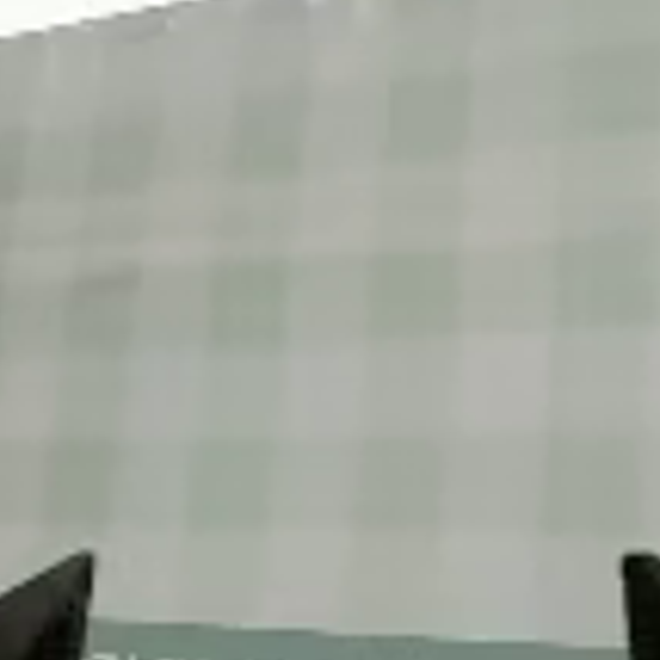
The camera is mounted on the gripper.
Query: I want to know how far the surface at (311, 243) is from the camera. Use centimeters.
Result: 60.3 cm
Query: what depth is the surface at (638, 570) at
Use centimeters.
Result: 19.0 cm
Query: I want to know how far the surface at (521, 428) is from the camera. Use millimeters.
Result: 535 mm
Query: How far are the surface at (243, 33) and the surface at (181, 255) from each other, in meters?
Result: 0.109 m
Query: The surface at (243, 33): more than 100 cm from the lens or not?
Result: Nope
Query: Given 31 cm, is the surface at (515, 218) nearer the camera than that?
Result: Nope
